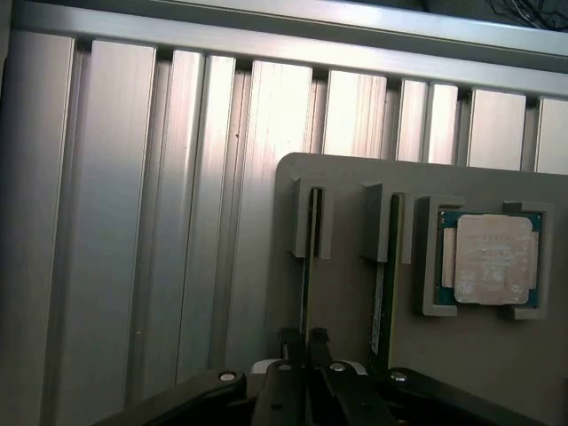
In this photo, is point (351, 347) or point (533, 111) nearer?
point (351, 347)

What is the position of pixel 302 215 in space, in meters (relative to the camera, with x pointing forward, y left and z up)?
(0.153, -0.008, 0.001)

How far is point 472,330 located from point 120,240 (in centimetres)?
18.4

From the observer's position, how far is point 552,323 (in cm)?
18.3

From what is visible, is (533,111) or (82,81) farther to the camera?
(533,111)

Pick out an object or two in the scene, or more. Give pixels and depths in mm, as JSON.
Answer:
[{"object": "grey holder", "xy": [355, 181], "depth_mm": 175}, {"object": "ram", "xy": [309, 258], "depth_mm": 153}, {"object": "square chip", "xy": [490, 260], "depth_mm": 166}]

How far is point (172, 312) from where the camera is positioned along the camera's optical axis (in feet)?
0.569

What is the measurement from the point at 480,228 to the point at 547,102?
0.090 m

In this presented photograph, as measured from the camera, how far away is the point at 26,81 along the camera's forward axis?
0.551 ft

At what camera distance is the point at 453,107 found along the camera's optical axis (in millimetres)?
187

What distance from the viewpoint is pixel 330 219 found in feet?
0.497

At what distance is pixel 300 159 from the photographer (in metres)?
0.174

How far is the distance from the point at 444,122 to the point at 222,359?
17.1cm

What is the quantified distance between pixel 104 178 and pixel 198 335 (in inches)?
3.56

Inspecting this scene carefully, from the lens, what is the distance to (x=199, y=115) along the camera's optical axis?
0.178 metres

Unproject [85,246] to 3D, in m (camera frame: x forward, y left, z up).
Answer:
(0.170, 0.097, -0.014)

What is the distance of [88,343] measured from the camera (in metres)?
0.170

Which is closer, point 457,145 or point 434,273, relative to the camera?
point 434,273
